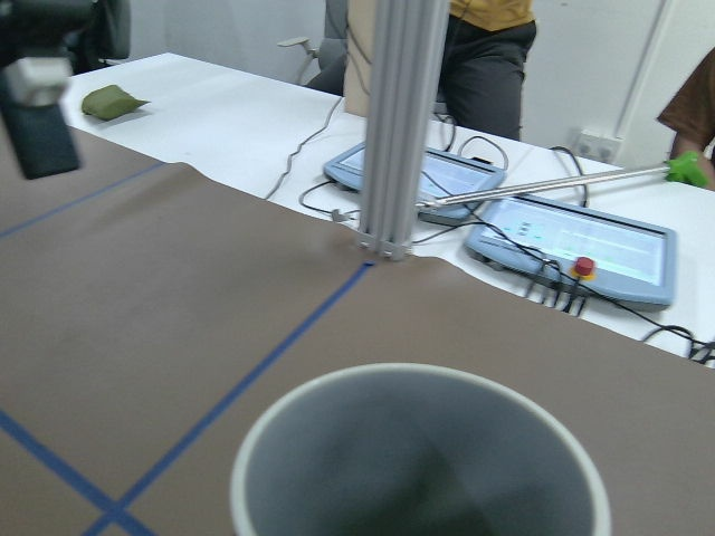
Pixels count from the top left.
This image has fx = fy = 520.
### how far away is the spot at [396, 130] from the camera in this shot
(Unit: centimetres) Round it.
Roughly 55 centimetres.

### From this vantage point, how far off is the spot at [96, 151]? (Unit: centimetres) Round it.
About 84 centimetres from the camera.

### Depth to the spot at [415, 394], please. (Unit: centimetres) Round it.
Roughly 15 centimetres from the viewpoint.

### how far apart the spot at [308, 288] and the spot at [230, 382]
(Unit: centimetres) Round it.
Around 15 centimetres, point to point.

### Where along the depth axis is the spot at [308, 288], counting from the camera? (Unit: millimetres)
Estimated at 586 millimetres.

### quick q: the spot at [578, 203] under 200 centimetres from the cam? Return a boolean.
True

